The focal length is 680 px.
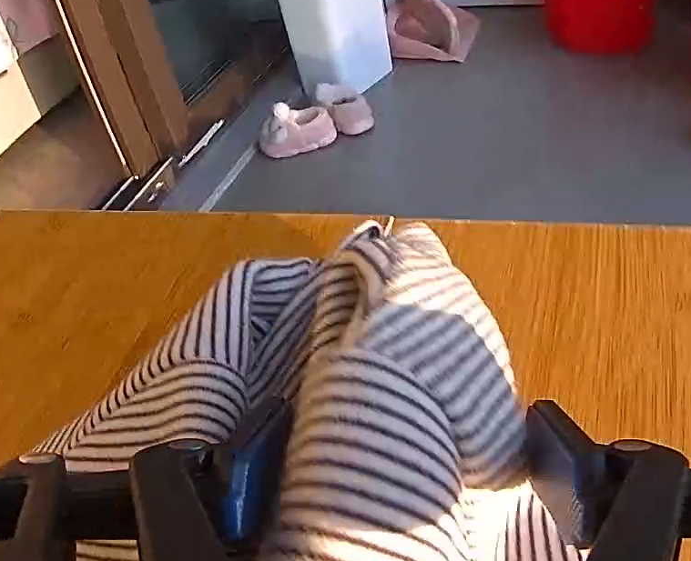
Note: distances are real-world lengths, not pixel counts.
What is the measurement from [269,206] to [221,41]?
57.8cm

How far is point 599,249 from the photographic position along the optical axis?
0.264 meters

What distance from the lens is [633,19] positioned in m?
1.391

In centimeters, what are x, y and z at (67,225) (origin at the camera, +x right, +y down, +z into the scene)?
(-16.2, -3.1, 37.3)

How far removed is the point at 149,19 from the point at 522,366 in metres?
1.204

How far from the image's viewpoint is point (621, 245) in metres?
0.263

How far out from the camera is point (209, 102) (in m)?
1.439

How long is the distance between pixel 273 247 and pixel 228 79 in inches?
50.16

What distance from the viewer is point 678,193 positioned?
105.5cm

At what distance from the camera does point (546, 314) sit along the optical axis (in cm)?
24.6

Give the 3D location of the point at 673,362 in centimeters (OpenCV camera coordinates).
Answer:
(11.4, 3.0, 21.6)

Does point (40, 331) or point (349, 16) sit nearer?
point (40, 331)

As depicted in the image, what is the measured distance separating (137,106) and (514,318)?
3.937 ft

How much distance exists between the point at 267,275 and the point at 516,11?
177.4 centimetres

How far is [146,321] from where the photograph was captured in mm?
296

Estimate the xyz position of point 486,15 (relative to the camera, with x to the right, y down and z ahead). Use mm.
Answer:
(378, -728, 1732)

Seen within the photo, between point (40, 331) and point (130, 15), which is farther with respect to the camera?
point (130, 15)

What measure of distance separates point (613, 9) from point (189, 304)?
1415mm

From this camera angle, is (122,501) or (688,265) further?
(688,265)

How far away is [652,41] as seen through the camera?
1460mm

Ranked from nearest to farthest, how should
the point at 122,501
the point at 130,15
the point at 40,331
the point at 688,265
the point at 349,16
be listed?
the point at 122,501 < the point at 688,265 < the point at 40,331 < the point at 130,15 < the point at 349,16

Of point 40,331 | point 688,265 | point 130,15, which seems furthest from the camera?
point 130,15

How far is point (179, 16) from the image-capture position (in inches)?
56.16
